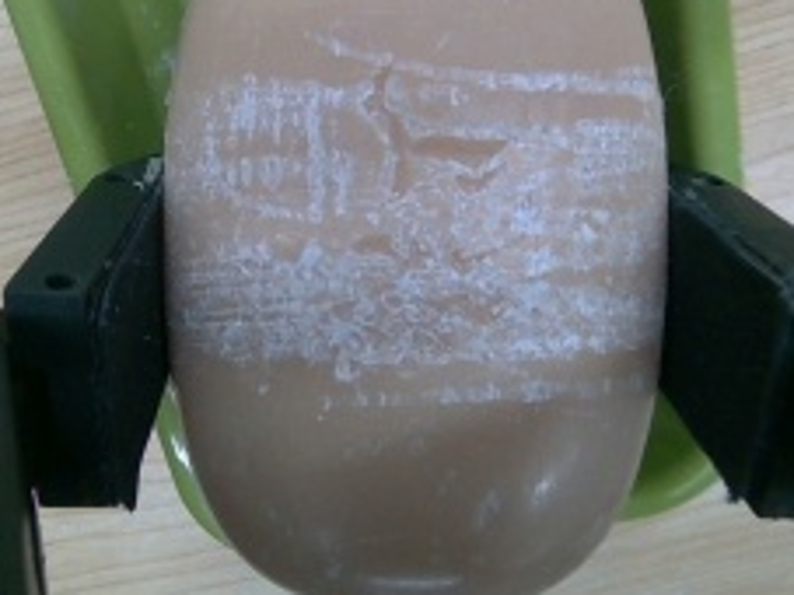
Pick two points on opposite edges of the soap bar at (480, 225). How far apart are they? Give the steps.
Actual size: about 5.0 cm
Endpoints: (166, 225), (662, 225)
Size in the image = 662 - 166 = 496 px
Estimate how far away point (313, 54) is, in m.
0.071
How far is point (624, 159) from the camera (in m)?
0.073
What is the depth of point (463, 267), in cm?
7.0
